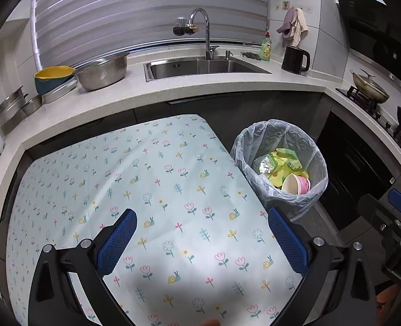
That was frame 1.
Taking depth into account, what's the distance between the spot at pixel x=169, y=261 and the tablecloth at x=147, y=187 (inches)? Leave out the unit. 5
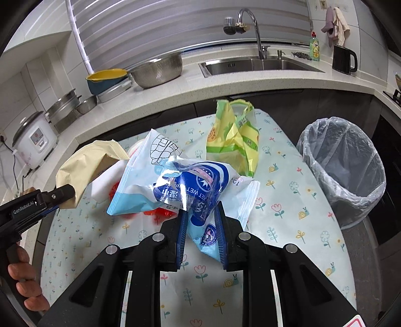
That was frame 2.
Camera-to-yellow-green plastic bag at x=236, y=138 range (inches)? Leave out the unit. 8
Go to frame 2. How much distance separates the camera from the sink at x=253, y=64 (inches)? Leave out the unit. 29
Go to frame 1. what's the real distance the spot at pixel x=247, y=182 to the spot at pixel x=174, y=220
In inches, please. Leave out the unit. 6
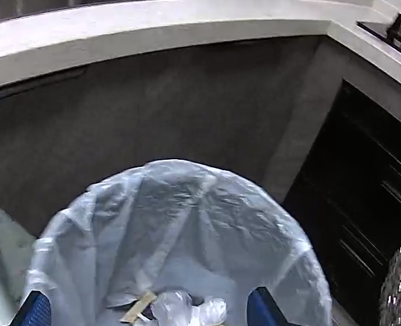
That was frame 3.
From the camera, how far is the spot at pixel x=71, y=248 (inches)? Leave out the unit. 11
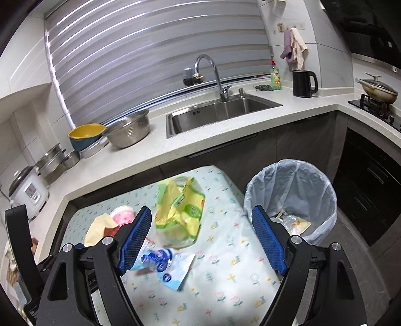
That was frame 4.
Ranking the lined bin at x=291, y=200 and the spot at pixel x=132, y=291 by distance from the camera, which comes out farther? lined bin at x=291, y=200
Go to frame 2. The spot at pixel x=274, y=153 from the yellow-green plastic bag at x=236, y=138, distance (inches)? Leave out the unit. 4
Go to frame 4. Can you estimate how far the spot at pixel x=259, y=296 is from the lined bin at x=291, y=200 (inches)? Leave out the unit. 15
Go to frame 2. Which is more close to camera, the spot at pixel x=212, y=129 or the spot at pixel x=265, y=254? spot at pixel x=265, y=254
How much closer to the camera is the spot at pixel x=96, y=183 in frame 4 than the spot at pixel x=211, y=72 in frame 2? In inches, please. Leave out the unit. 10
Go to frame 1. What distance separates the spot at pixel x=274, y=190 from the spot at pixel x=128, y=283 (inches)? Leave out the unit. 11
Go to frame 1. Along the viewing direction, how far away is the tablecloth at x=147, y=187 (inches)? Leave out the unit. 11
